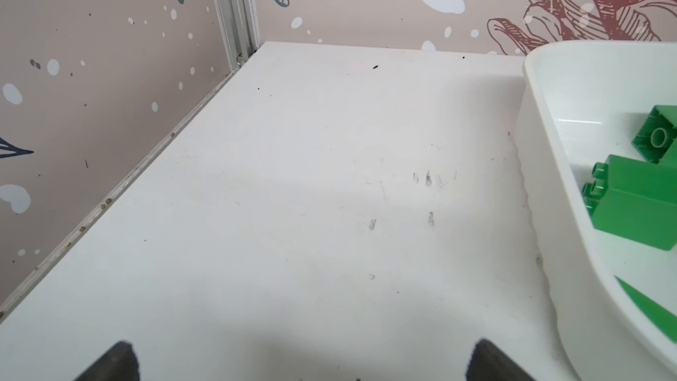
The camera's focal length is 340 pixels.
Tell me which is closer to the gripper: the white tub at <548, 160> or the green bricks at <646, 201>.
Answer: the white tub
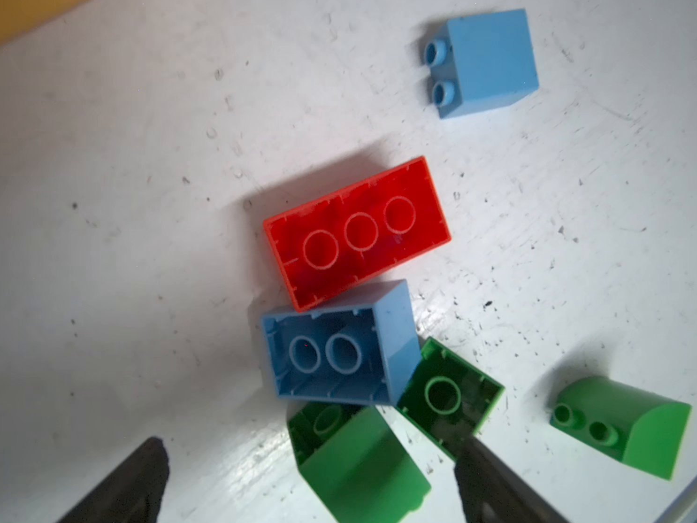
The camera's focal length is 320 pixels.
Tell me which is closer to the gripper: the red brick at <356, 229> or the rounded green brick at <621, 424>.
Answer: the red brick
